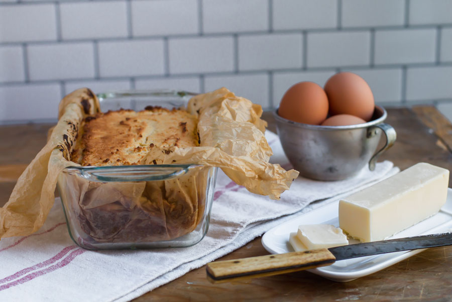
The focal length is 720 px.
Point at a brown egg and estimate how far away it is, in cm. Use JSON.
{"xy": [304, 103], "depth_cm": 71.5}
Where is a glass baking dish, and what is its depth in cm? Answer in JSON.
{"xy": [137, 193], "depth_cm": 55.3}
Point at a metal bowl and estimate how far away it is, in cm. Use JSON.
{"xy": [333, 146], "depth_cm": 69.8}
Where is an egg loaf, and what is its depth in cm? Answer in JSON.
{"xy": [136, 197], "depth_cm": 55.4}
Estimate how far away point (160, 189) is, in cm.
55.7
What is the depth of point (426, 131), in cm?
87.1
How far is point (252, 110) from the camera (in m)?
0.686
